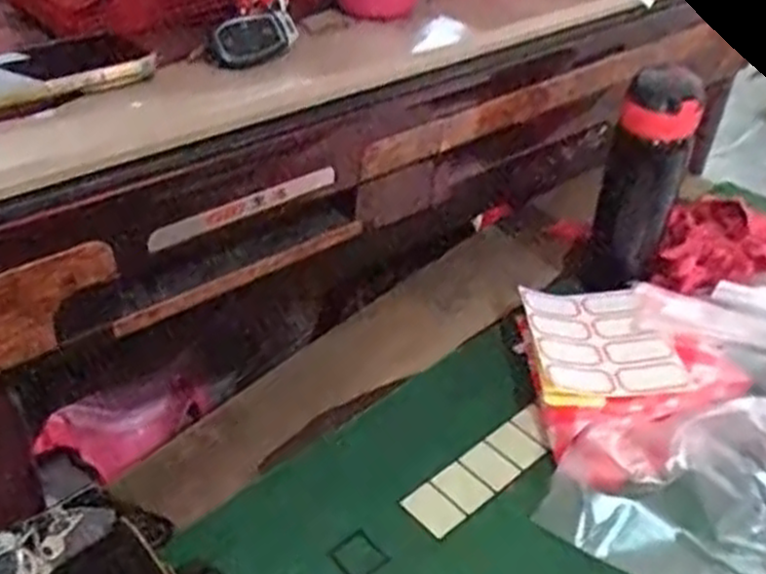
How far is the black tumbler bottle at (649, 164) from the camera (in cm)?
69.1
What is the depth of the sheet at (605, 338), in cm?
65.4
